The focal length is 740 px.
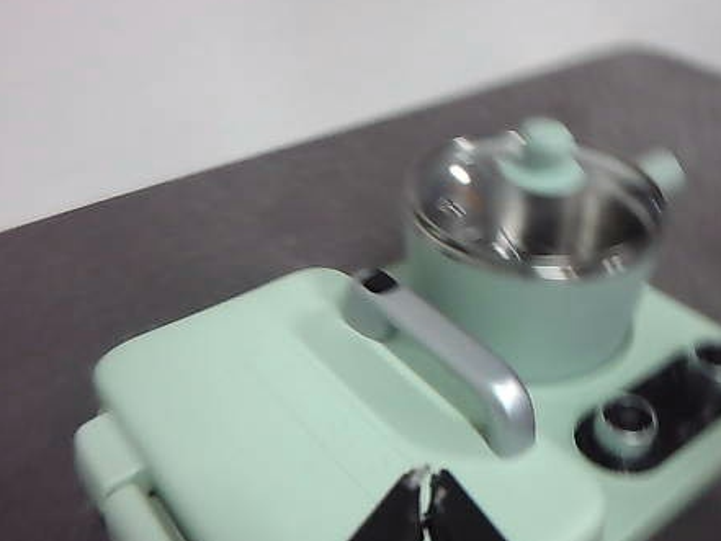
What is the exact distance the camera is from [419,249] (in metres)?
0.438

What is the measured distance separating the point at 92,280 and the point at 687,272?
1.645 feet

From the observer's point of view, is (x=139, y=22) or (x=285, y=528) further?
(x=139, y=22)

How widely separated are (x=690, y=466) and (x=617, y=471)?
1.64 inches

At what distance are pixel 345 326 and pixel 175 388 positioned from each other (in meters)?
0.101

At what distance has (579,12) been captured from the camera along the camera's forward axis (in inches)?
39.32

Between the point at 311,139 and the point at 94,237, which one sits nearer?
the point at 94,237

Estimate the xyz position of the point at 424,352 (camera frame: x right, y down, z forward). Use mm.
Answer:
(35, 45, 403)

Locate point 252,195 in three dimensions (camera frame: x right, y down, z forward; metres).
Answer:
(-0.105, -0.073, 0.746)

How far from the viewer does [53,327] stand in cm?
58.7

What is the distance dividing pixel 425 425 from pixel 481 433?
0.029 m

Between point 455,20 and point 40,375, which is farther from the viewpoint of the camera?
point 455,20

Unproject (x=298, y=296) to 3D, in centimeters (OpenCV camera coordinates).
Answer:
(-3.9, 1.7, 46.9)

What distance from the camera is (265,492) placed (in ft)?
1.134

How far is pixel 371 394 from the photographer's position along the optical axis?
393mm

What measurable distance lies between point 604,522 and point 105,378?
0.273 meters

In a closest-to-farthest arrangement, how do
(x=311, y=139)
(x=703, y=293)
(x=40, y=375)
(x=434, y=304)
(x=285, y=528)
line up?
(x=285, y=528), (x=434, y=304), (x=40, y=375), (x=703, y=293), (x=311, y=139)

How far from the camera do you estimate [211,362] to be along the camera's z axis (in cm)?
42.0

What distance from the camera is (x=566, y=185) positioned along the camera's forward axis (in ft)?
1.398

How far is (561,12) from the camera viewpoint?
97.8cm

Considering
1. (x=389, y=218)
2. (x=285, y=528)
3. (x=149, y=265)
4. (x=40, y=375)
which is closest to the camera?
(x=285, y=528)

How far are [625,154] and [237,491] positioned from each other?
2.013 ft

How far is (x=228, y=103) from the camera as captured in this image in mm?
769
